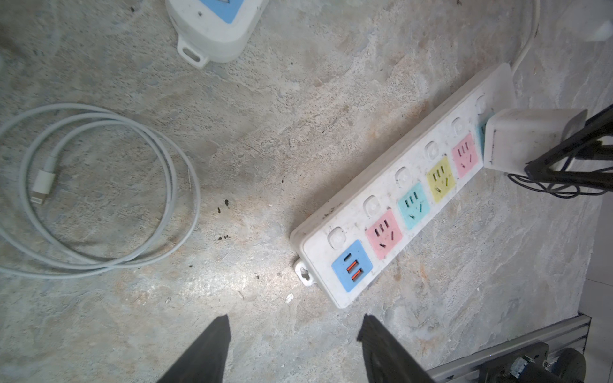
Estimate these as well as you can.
The longest measurement of the white power strip is around 12 inches.
A grasp on the white power strip requires a jaw opening of about 3 inches.
